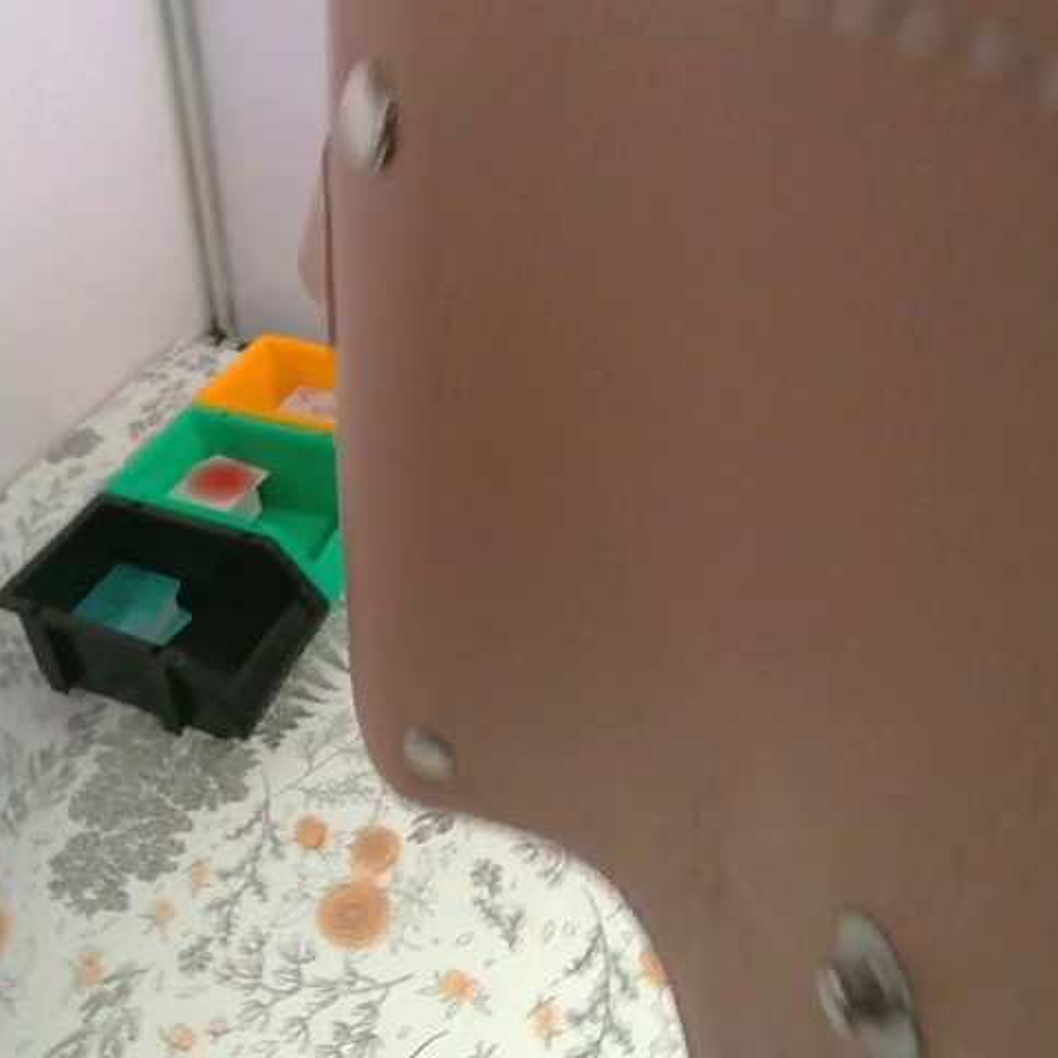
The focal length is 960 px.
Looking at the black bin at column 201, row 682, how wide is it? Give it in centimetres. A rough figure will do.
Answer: 13 cm.
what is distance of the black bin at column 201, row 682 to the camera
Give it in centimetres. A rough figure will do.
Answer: 57 cm.
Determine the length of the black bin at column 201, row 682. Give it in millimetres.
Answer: 186 mm.
